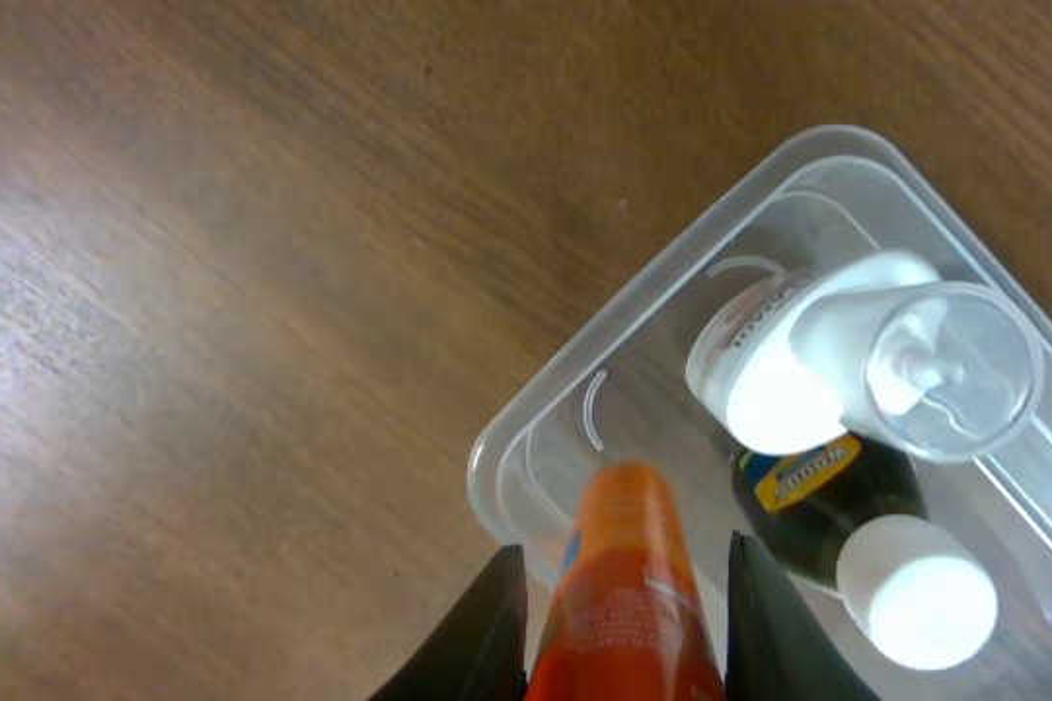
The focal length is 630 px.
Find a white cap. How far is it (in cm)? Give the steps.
Pixel: (912, 581)
Endpoints: (868, 638), (961, 546)
Size in pixels = sqrt((961 - 868)^2 + (638 - 546)^2) = 131 px
Actual size ≈ 2.9 cm
Distance from the camera = focal length * actual size / size in pixels = 630 * 2.9 / 131 = 13.9 cm
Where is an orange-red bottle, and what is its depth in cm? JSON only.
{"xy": [624, 645], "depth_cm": 7.3}
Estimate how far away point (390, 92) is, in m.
0.241
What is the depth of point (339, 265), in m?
0.248
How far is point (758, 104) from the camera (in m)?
0.241
